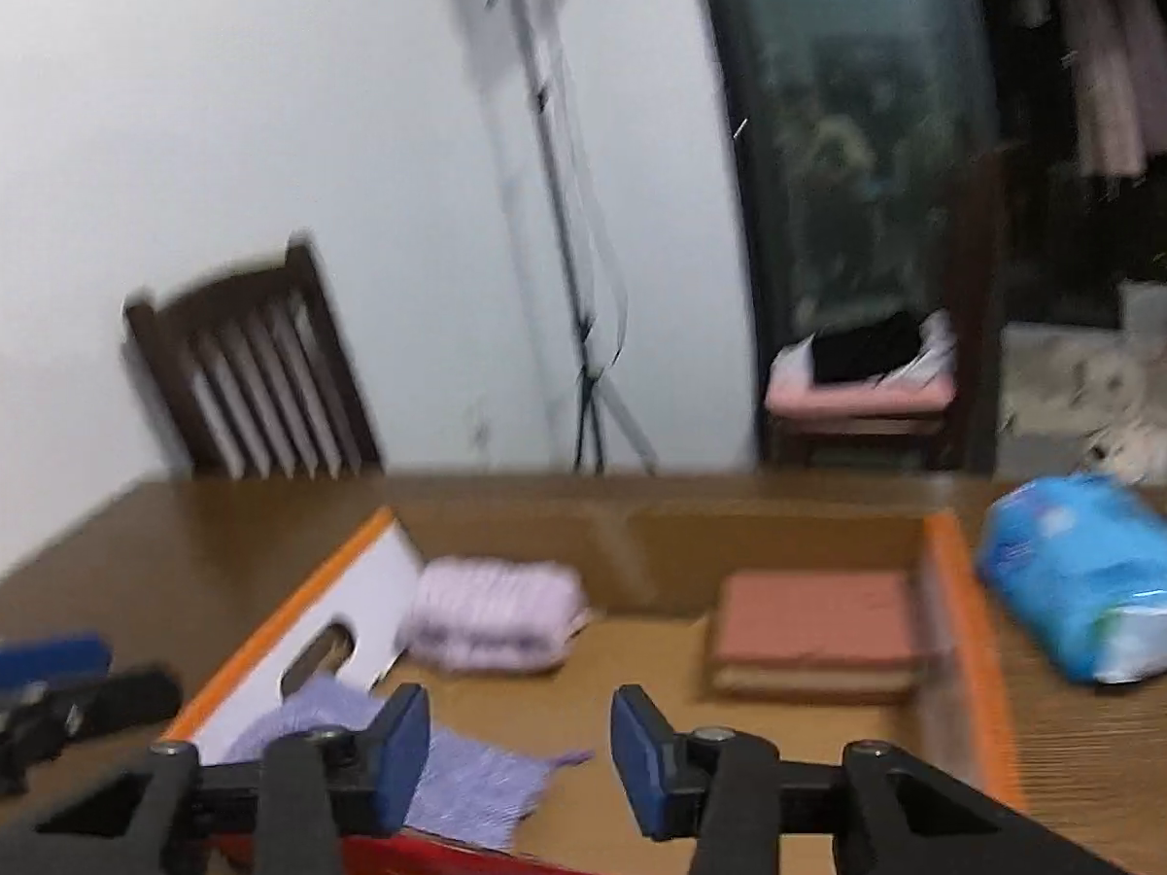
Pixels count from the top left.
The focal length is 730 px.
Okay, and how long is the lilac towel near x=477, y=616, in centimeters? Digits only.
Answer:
10.0
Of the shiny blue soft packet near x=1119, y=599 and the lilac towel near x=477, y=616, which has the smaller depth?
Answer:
shiny blue soft packet
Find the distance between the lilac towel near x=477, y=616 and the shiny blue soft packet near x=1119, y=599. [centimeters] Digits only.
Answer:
34.4
